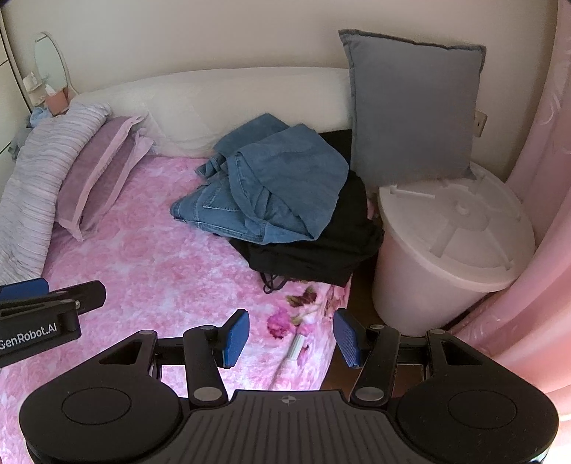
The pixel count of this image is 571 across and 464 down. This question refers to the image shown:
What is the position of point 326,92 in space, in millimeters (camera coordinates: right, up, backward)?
(103, 363, -652)

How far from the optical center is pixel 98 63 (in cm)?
91.7

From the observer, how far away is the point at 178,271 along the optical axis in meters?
0.616

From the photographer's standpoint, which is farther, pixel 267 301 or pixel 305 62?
pixel 305 62

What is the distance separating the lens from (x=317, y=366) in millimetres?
583

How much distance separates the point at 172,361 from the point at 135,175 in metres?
0.972

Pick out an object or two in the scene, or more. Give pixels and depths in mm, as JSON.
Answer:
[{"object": "pink rose-patterned bed", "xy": [148, 266], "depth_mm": 639}, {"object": "small white tube", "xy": [295, 349], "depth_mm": 483}, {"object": "white lidded bin", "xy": [451, 247], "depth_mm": 559}, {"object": "grey cushion", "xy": [410, 111], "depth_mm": 570}, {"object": "black garment", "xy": [322, 251], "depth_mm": 542}]

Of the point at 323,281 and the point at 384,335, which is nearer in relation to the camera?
the point at 384,335

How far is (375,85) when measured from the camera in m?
0.540

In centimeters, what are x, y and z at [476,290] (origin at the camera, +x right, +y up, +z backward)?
(42.2, -12.3, -50.2)

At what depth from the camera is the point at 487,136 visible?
2.216ft

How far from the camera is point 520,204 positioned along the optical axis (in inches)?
24.43

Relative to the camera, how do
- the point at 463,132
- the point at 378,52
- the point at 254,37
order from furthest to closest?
1. the point at 254,37
2. the point at 463,132
3. the point at 378,52

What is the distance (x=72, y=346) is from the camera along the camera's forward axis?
0.508m

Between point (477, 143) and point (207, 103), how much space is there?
2.791 ft

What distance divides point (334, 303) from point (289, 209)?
9.66 inches

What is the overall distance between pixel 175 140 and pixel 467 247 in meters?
0.922

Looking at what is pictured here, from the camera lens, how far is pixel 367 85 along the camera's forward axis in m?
0.544
